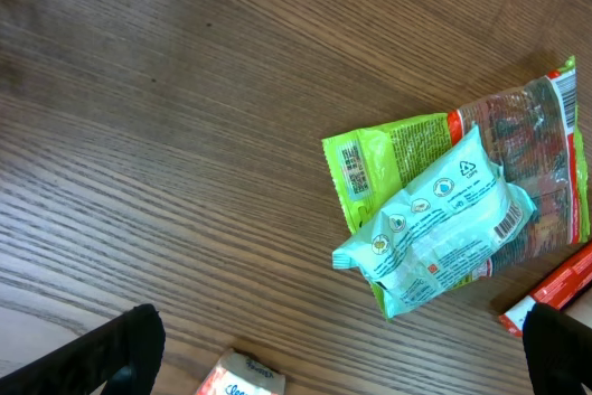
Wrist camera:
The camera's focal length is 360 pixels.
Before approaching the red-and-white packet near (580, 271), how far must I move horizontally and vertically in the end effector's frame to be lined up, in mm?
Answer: The gripper should go 189 mm to the right and 110 mm down.
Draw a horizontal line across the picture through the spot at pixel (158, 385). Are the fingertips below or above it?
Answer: The fingertips appear above the spot at pixel (158, 385) in the picture.
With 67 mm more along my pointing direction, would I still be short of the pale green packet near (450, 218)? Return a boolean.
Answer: True
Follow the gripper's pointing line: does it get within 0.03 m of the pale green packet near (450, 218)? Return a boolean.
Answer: False
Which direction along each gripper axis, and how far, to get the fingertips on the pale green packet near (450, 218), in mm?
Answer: The TCP reaches the pale green packet near (450, 218) after a tool-frame translation of 65 mm to the right, 40 mm down and 126 mm forward.
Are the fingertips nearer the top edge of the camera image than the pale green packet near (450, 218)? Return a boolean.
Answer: False.
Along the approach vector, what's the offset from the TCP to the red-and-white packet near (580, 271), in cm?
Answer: Close to 16.4 cm.
